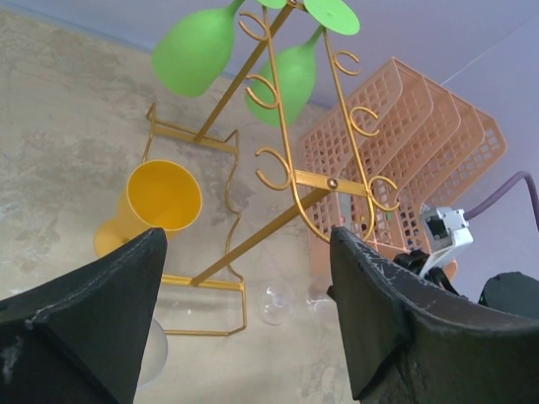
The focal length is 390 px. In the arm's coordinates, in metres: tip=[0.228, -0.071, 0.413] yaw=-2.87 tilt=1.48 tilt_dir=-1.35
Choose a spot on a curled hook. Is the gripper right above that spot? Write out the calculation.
Curled hook: pixel (267, 107)
Going straight down, the gripper lands at: (63, 372)
Error right in the picture ≈ 0.054 m
Error up in the picture ≈ 0.158 m
Picture right, in the arm's axes = (cos(yaw), sin(yaw)) = (cos(-2.87), sin(-2.87)) = (-0.963, -0.268)
Picture up, in the arm's axes = (-sin(yaw), cos(yaw)) = (0.268, -0.963)
Move = error right × picture right + error up × picture up = 0.054 × (-0.963, -0.268) + 0.158 × (0.268, -0.963) = (-0.010, -0.167) m
New position = tip + move = (0.228, -0.071) + (-0.010, -0.167) = (0.218, -0.238) m
Distance to move = √((-0.010)² + (-0.167)²) = 0.167 m
Lined up (within 0.02 m)? 0.167 ≥ 0.02, so no
